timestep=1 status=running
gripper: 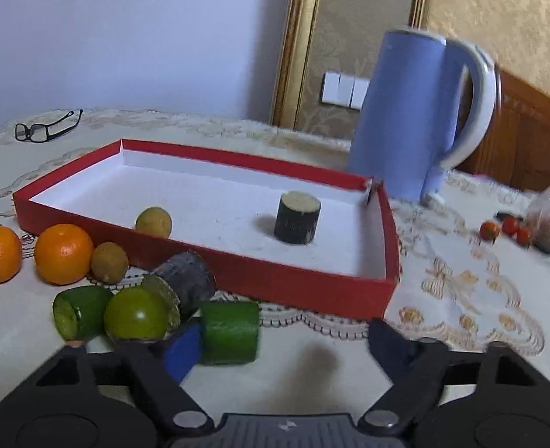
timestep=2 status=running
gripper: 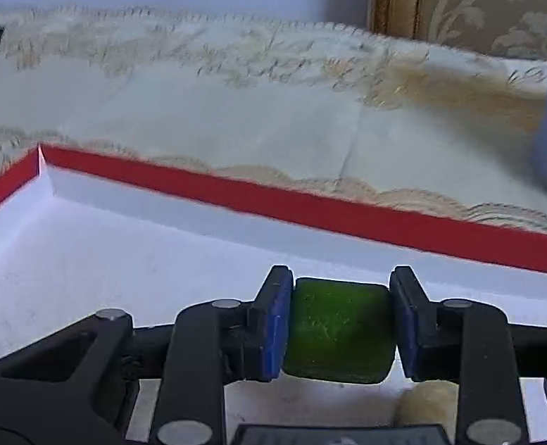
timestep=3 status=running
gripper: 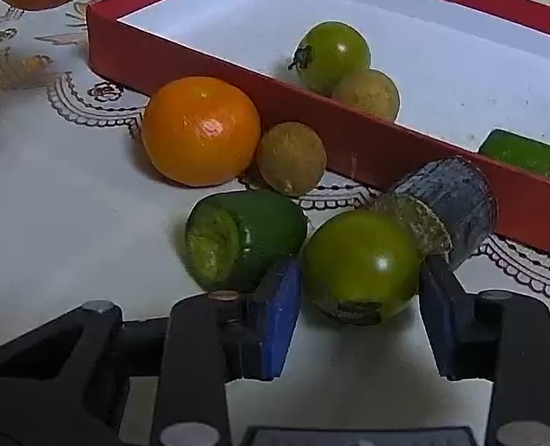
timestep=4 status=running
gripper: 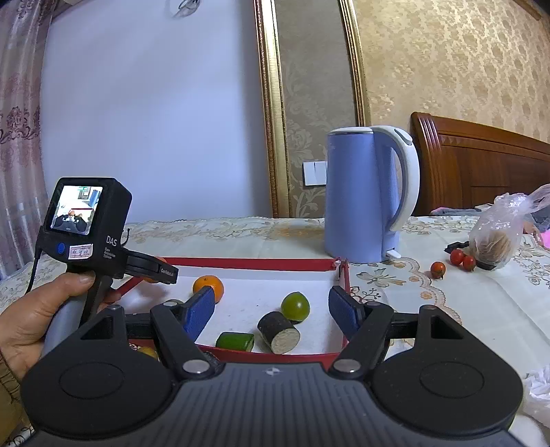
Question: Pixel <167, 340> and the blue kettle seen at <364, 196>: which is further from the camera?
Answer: The blue kettle seen at <364, 196>

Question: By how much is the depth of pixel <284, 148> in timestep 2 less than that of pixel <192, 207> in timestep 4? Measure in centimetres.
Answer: 71.6cm

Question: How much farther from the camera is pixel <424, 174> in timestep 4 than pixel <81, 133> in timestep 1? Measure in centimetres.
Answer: 39.5cm

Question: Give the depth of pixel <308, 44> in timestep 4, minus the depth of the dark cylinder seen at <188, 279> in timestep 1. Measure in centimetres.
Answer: 63.5cm

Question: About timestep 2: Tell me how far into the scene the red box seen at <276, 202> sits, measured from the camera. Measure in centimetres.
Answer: 25.1cm

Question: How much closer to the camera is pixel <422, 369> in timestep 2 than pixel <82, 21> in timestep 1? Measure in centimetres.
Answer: 69.8cm

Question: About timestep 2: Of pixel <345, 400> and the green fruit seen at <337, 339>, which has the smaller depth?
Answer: The green fruit seen at <337, 339>

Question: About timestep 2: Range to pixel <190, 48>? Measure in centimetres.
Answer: 49.6cm

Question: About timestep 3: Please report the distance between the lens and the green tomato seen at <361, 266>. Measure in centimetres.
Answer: 13.6cm

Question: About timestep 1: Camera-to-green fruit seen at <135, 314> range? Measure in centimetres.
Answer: 14.2cm

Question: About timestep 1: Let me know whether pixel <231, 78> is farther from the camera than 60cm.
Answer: Yes

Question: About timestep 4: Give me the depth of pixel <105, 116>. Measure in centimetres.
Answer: 93.0cm

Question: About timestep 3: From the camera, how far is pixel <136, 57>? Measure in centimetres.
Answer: 24.6cm

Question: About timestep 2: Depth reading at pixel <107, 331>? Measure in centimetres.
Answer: 9.0cm

